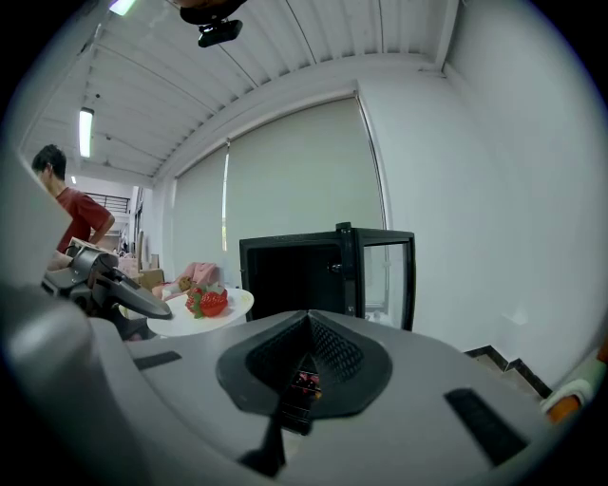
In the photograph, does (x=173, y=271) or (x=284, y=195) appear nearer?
(x=284, y=195)

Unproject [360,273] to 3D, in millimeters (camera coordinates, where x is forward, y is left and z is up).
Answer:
(275, -110, -67)

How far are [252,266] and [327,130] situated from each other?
55.38 inches

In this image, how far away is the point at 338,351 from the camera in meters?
0.070

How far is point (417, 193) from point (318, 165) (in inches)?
32.78

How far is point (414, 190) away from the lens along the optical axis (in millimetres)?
767

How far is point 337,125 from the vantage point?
1139mm

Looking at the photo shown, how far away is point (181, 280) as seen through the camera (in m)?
1.261

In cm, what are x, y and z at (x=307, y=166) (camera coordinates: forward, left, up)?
(123.5, -1.2, 68.7)

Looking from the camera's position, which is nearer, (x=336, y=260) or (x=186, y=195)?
(x=336, y=260)

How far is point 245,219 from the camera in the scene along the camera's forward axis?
1457mm

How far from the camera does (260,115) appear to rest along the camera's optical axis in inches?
53.02

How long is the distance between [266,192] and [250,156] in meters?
0.565

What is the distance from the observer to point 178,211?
2.029 metres

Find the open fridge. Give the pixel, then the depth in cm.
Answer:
(295, 274), 67.8 cm

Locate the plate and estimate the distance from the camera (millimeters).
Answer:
(195, 326), 126 millimeters

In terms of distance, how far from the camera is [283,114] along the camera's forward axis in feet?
4.302

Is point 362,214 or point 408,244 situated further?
point 362,214

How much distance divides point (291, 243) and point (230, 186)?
1.614 meters
